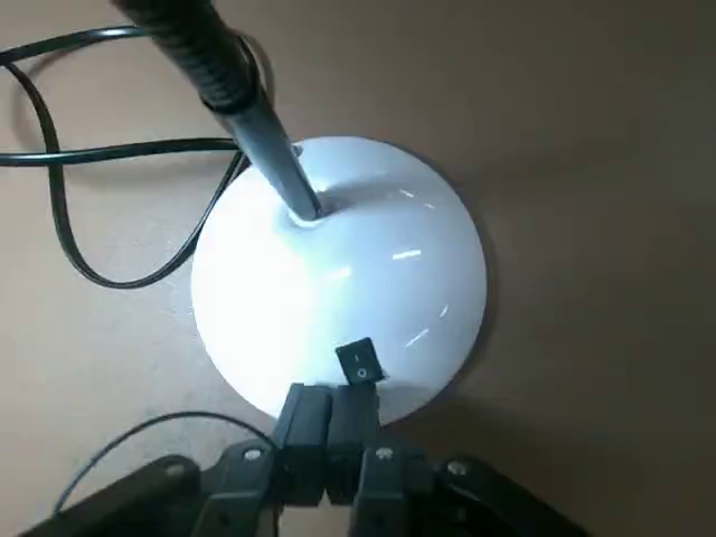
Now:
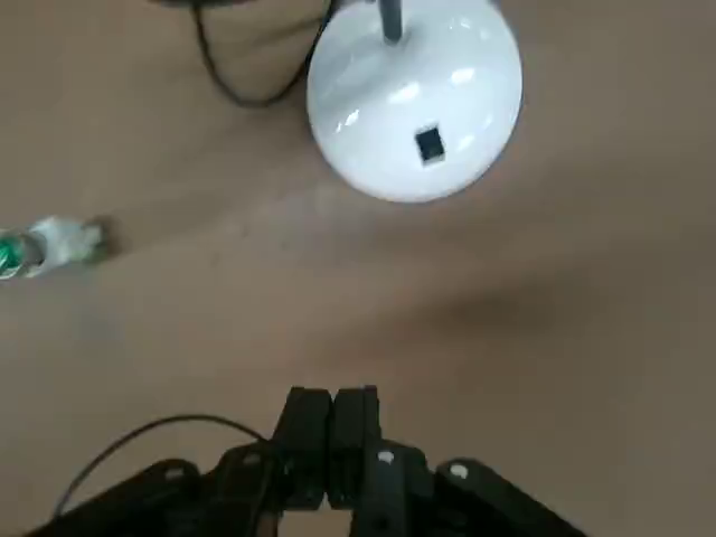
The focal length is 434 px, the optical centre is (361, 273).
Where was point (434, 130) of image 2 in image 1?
[366, 341]
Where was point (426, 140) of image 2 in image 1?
[355, 354]
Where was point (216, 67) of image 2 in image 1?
[74, 235]
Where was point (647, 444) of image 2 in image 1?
out of view
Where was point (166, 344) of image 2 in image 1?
out of view
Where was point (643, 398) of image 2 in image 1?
out of view
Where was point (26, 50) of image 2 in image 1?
out of view
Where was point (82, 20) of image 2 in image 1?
out of view
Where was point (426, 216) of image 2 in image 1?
hidden
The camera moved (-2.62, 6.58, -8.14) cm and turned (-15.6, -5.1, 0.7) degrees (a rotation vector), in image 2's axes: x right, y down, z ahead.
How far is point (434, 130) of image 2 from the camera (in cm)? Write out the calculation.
Same point in image 1: (366, 341)
Lens distortion: small
With the camera's turn undone = (366, 341) rotated by (15.6, 5.1, -0.7) degrees = (405, 222)
Disparity in y = 222 - 130 = 92 px
Pixels from centre = 222 - 273 = -51 px
Depth = (focal length * move down - pixels from centre * move ahead) / disparity = (434 * 6.58 - (-51) * (-8.14)) / 92 = (2855.72 - 415.14) / 92 = 2440.58 / 92 = 26.5 cm
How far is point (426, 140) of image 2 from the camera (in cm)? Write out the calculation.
Same point in image 1: (355, 354)
Lens distortion: small
With the camera's turn undone = (355, 354) rotated by (15.6, 5.1, -0.7) degrees = (394, 235)
Disparity in y = 235 - 140 = 95 px
Pixels from centre = 235 - 273 = -38 px
Depth = (focal length * move down - pixels from centre * move ahead) / disparity = (434 * 6.58 - (-38) * (-8.14)) / 95 = (2855.72 - 309.32) / 95 = 2546.4 / 95 = 26.8 cm
